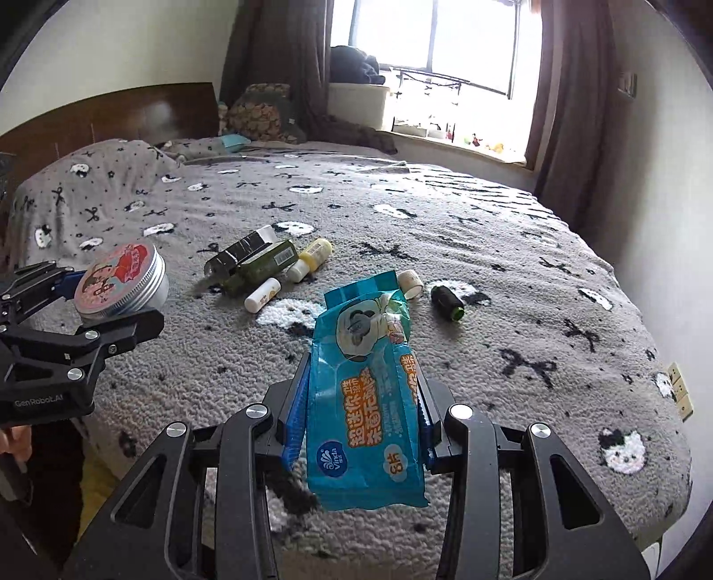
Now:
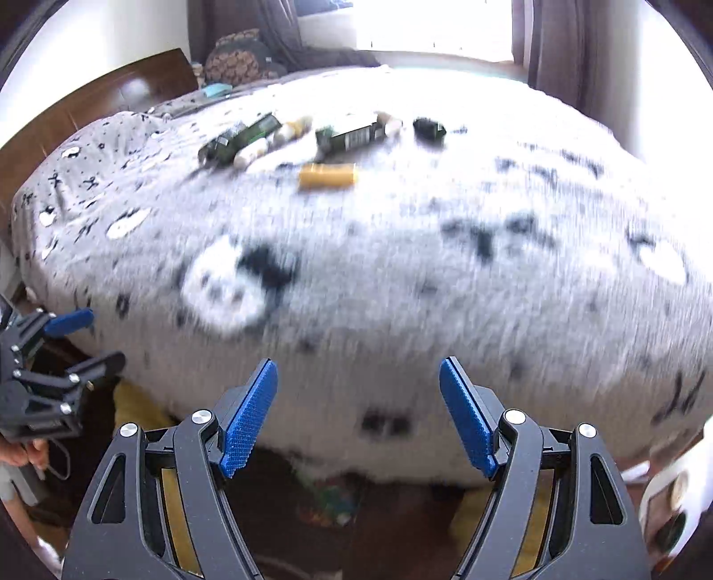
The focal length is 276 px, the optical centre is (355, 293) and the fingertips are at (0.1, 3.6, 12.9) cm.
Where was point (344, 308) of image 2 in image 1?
[356, 534]
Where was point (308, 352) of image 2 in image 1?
[324, 557]
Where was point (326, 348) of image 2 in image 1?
[339, 557]
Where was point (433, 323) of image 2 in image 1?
[421, 549]
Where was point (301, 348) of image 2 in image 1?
[319, 554]
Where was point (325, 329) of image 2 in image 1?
[340, 545]
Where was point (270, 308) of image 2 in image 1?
[292, 524]
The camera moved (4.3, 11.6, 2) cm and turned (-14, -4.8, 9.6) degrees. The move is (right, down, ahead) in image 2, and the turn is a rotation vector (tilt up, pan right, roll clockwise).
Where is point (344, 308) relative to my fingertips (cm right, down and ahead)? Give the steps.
In image 1: (356, 534)
Lens distortion: too large to triangulate
Estimated depth ≈ 14.7 cm
Right of the camera = (x - centre x) × depth / focal length = (344 - 355) × 14.7 / 276 = -0.6 cm
Down from the camera = (y - centre y) × depth / focal length = (308 - 293) × 14.7 / 276 = 0.8 cm
From the fingertips = (right, down, depth) - fingertips = (-0.6, 0.8, 14.7) - (0.1, 3.6, 12.9) = (-0.7, -2.8, 1.8) cm
Is that point where the fingertips would close? no
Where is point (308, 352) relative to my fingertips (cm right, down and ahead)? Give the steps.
In image 1: (324, 557)
Lens distortion: too large to triangulate
Estimated depth ≈ 14.2 cm
Right of the camera = (x - centre x) × depth / focal length = (308 - 355) × 14.2 / 276 = -2.4 cm
Down from the camera = (y - centre y) × depth / focal length = (352 - 293) × 14.2 / 276 = 3.0 cm
From the fingertips = (right, down, depth) - fingertips = (-2.4, 3.0, 14.2) - (0.1, 3.6, 12.9) = (-2.5, -0.6, 1.3) cm
Is that point where the fingertips would close? maybe
